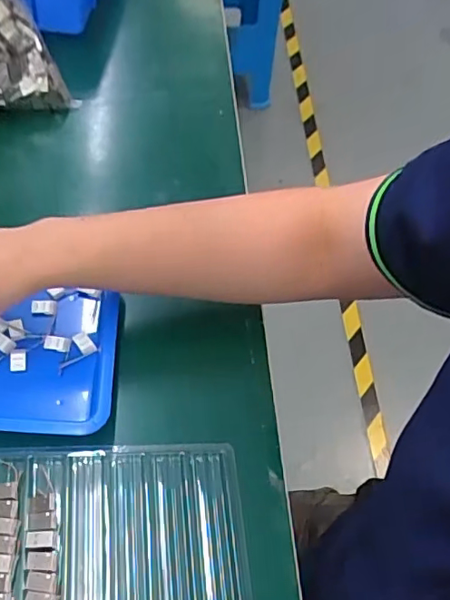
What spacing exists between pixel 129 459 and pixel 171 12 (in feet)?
1.890

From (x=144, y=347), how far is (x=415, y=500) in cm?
26.5

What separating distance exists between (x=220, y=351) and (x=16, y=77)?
1.109 ft

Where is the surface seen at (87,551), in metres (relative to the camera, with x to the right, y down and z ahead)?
(-0.089, 0.165, 0.313)

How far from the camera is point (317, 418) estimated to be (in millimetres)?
1403

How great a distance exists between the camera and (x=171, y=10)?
75.0cm

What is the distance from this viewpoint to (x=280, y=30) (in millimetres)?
2137

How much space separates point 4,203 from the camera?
26.04 inches

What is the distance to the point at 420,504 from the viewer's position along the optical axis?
0.250m

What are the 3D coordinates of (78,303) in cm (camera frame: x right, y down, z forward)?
(-12.2, 0.7, 44.6)

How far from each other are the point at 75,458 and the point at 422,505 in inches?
8.69

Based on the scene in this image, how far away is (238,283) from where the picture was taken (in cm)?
41.9

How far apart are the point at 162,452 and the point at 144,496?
0.115 ft

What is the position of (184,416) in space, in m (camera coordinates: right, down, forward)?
(-0.033, 0.099, 0.438)

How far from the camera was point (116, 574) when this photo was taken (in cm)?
30.6

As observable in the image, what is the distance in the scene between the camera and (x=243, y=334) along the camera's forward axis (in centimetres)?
44.7

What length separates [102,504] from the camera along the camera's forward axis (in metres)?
0.336

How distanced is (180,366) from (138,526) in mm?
152
